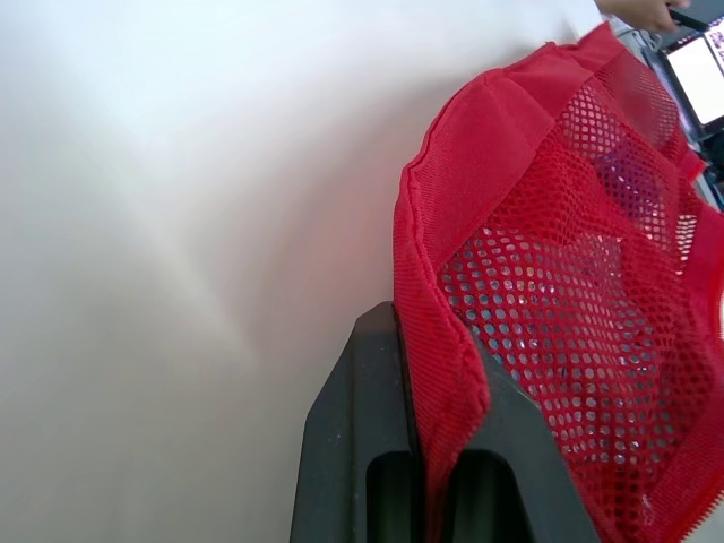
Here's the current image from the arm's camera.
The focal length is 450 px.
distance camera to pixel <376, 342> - 2.8 inches.
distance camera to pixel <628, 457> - 4.6 inches.
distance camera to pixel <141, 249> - 3.1 inches.
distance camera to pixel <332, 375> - 2.6 inches.
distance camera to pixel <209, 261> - 3.3 inches.
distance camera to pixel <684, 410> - 5.3 inches.
